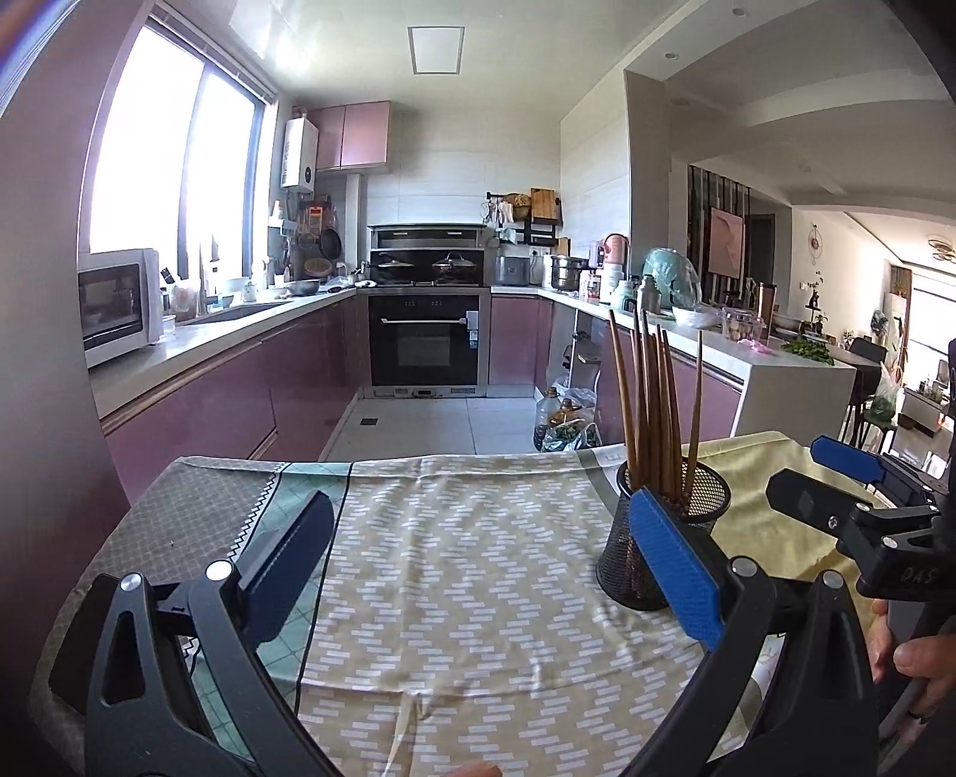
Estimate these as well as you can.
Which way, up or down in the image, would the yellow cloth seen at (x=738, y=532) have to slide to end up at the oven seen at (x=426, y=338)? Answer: up
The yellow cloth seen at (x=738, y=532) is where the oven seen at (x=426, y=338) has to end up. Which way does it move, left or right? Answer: right
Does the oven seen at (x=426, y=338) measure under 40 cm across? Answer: no
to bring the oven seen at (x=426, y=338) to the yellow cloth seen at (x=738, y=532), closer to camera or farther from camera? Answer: closer
